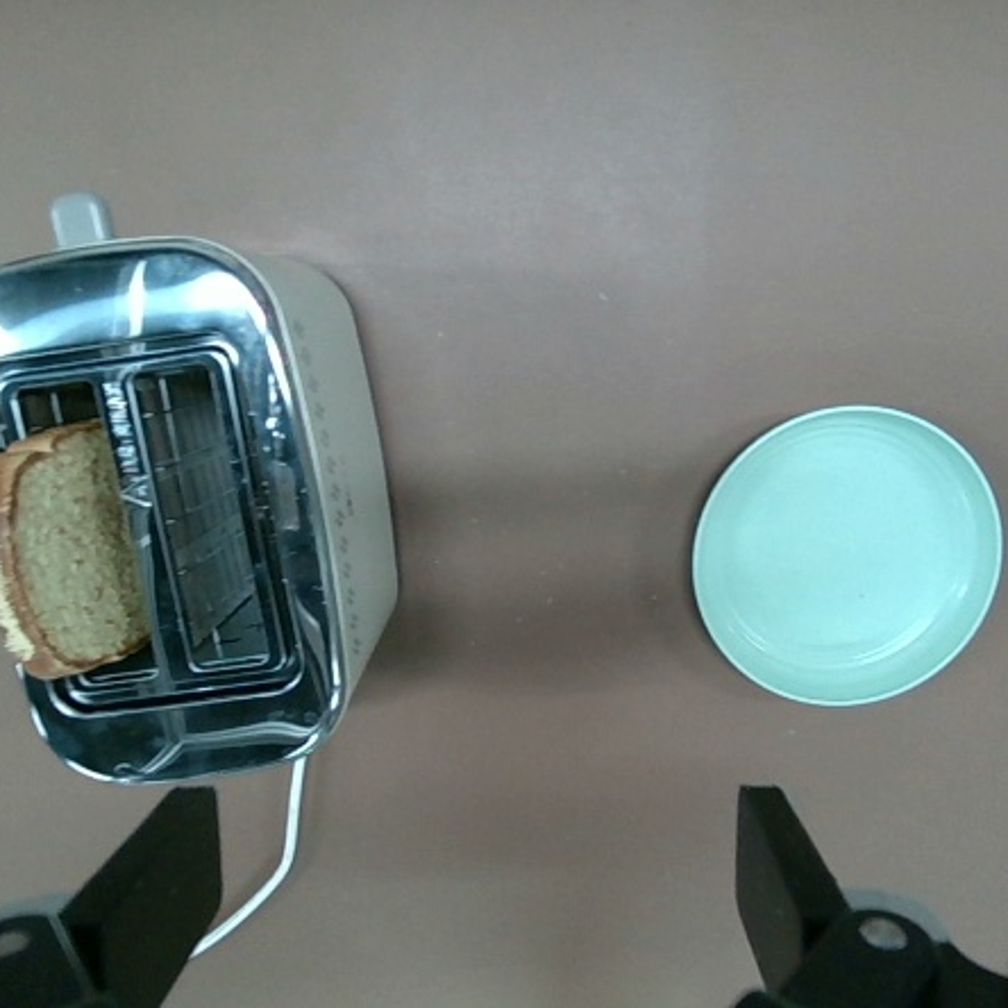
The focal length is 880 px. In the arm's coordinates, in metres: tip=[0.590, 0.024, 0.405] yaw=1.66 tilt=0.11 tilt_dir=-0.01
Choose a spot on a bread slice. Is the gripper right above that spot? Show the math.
Bread slice: pixel (53, 552)
Spot straight below the gripper: (527, 441)
Offset right in the image ≈ -0.197 m
Offset up in the image ≈ -0.009 m
Image right, in the arm's axes = (cos(yaw), sin(yaw)) = (cos(1.66), sin(1.66)) = (-0.089, 0.996)
Image up, in the arm's axes = (-sin(yaw), cos(yaw)) = (-0.996, -0.089)
Move = offset right × image right + offset up × image up = -0.197 × (-0.089, 0.996) + (-0.009) × (-0.996, -0.089) = (0.026, -0.195) m
New position = tip + move = (0.590, 0.024) + (0.026, -0.195) = (0.616, -0.171) m
Length of the move = √(0.026² + (-0.195)²) = 0.197 m
Lined up (within 0.02 m)? 0.197 ≥ 0.02, so no
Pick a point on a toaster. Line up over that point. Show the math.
Toaster: pixel (219, 366)
Spot straight below the gripper: (527, 441)
Offset right in the image ≈ -0.128 m
Offset up in the image ≈ 0.067 m
Image right, in the arm's axes = (cos(yaw), sin(yaw)) = (cos(1.66), sin(1.66)) = (-0.089, 0.996)
Image up, in the arm's axes = (-sin(yaw), cos(yaw)) = (-0.996, -0.089)
Move = offset right × image right + offset up × image up = -0.128 × (-0.089, 0.996) + 0.067 × (-0.996, -0.089) = (-0.055, -0.133) m
New position = tip + move = (0.590, 0.024) + (-0.055, -0.133) = (0.535, -0.109) m
Length of the move = √((-0.055)² + (-0.133)²) = 0.144 m
Already lined up (within 0.02 m)? 0.144 ≥ 0.02, so no
